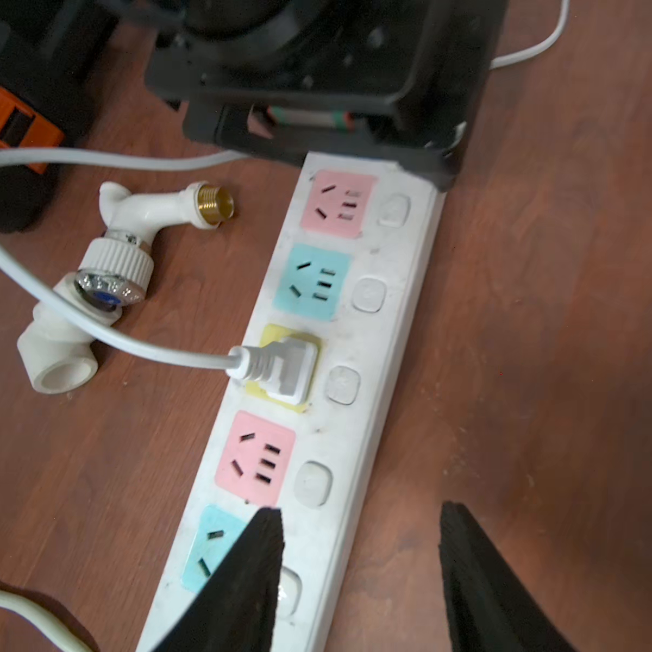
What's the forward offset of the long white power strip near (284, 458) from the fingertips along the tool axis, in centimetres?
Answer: 5.6 centimetres.
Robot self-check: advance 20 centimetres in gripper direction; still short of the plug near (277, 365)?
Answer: nope
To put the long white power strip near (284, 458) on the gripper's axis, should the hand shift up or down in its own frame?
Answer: For pointing at the long white power strip near (284, 458), the required vertical shift in the gripper frame is down.
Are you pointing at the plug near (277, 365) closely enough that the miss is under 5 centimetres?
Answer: yep
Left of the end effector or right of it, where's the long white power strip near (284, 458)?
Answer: For the long white power strip near (284, 458), it's left.
